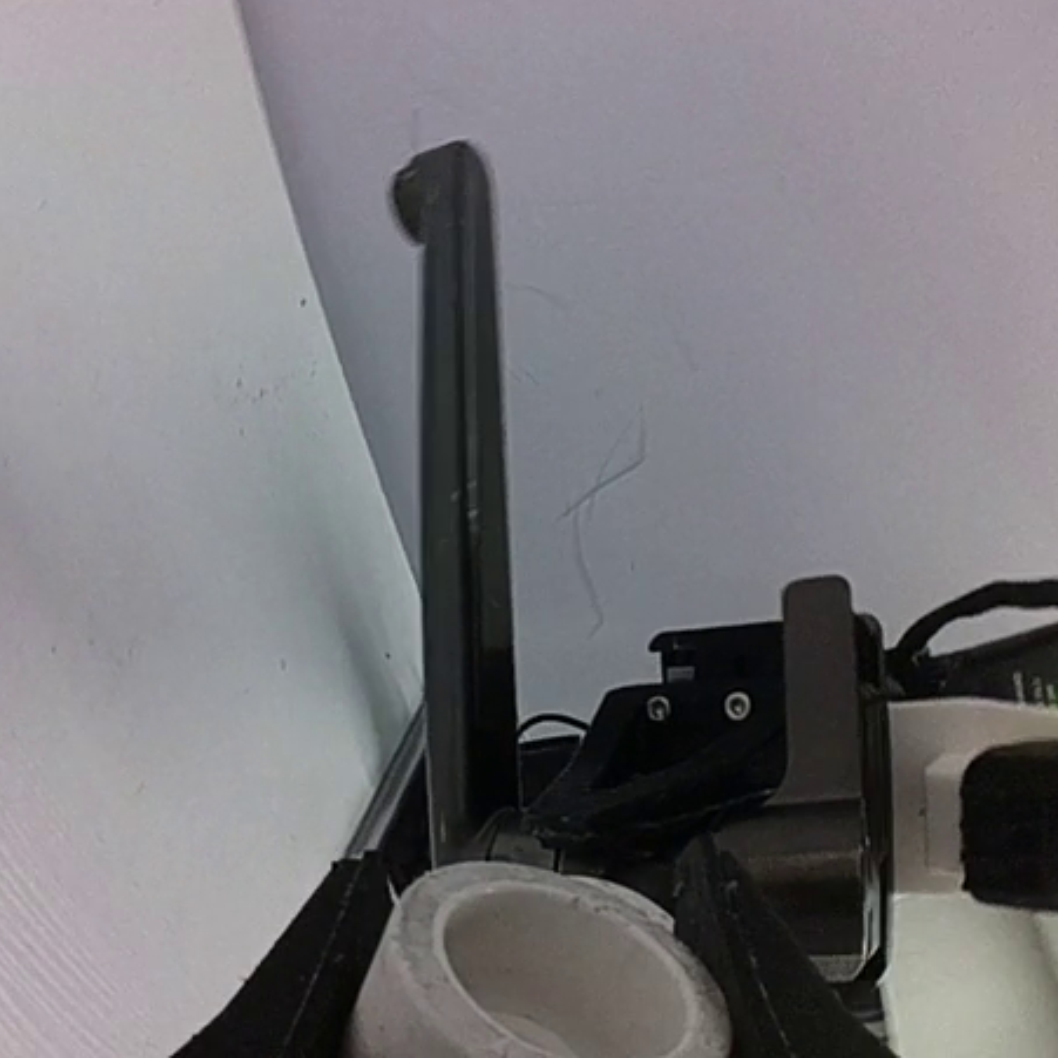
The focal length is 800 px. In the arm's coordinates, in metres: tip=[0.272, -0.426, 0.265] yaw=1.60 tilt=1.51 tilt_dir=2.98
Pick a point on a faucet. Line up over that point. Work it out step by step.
Faucet: pixel (463, 521)
Going straight down, the gripper lands at: (543, 884)
Offset right in the picture: about 0.006 m (measured parallel to the ground, though from here the point appears left of the landing spot)
Offset up in the picture: about 0.087 m
Picture right, in the arm's axes = (cos(yaw), sin(yaw)) = (cos(1.60), sin(1.60)) = (-0.029, 1.000)
Picture up, in the arm's axes = (-sin(yaw), cos(yaw)) = (-1.000, -0.029)
Move = offset right * picture right + offset up * picture up = 0.006 * (-0.029, 1.000) + 0.087 * (-1.000, -0.029) = (-0.087, 0.003) m
Goal = tip + move = (0.272, -0.426) + (-0.087, 0.003) = (0.185, -0.423) m
Distance to move = sqrt((-0.087)^2 + 0.003^2) = 0.087 m
Lined up already (within 0.02 m)? 0.087 >= 0.02, so no
